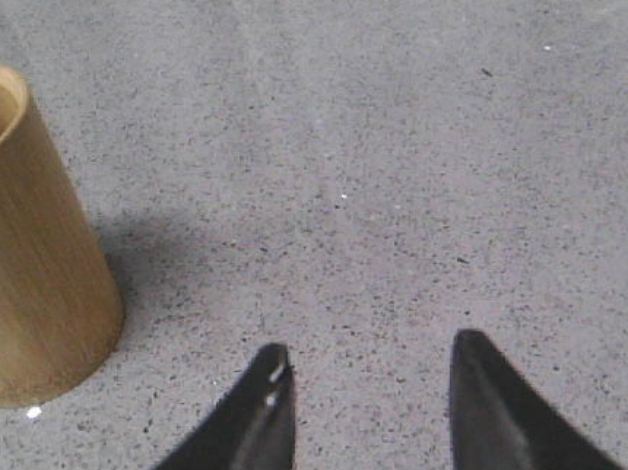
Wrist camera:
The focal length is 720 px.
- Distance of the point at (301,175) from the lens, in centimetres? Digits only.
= 42.3
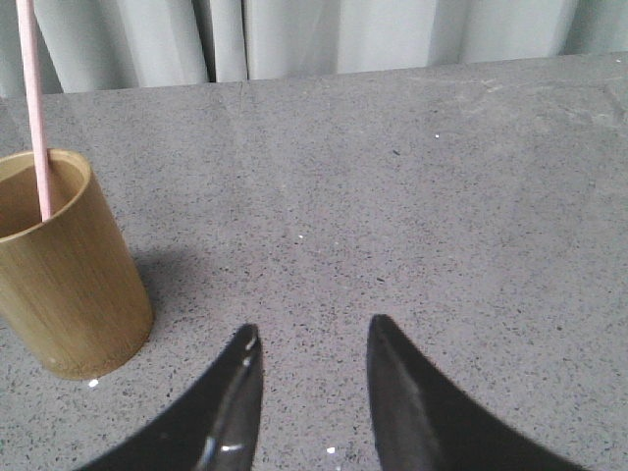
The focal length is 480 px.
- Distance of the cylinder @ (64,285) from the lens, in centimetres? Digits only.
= 26.0
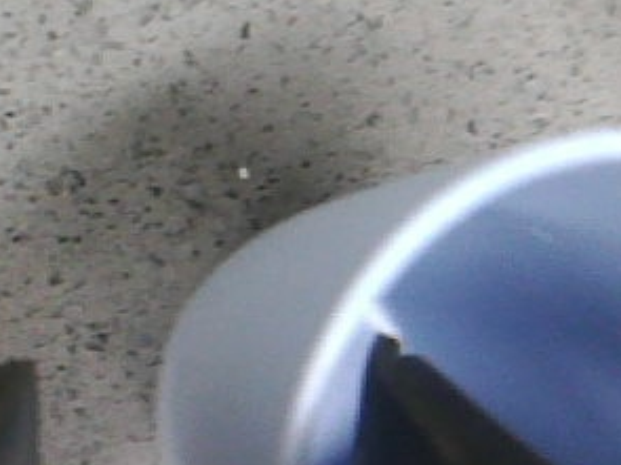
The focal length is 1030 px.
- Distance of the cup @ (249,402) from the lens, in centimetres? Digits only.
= 11.7
